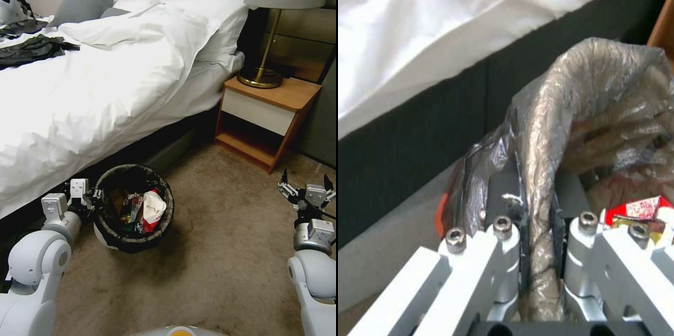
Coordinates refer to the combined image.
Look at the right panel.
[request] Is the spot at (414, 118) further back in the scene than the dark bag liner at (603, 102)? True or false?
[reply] true
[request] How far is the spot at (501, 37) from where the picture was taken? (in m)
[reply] ~0.259m
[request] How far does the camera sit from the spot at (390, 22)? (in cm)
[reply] ~11.9cm
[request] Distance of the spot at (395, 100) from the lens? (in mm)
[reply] ~204mm
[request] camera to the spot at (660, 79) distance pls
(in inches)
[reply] ~7.7in
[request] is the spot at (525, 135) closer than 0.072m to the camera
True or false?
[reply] false
